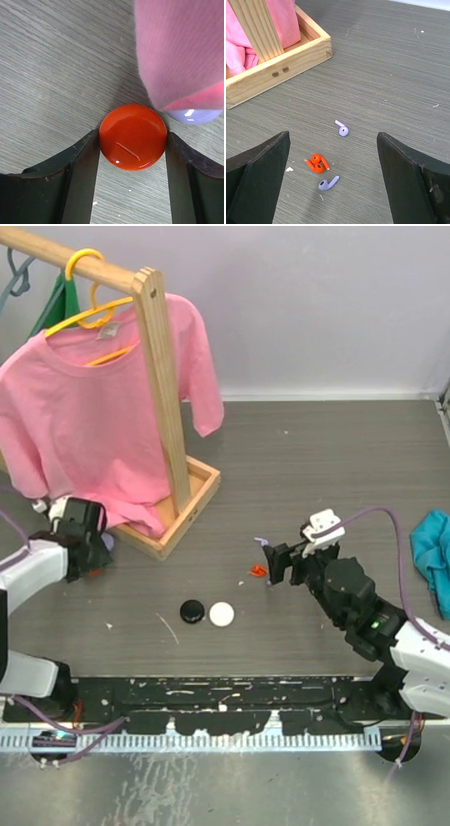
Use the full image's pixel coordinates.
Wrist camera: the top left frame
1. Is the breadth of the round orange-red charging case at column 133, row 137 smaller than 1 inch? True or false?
false
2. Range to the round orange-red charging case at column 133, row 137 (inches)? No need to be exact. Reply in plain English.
Approximately 5 inches.
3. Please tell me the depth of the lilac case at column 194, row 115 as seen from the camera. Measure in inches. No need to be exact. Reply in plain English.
It's roughly 5 inches from the lens.
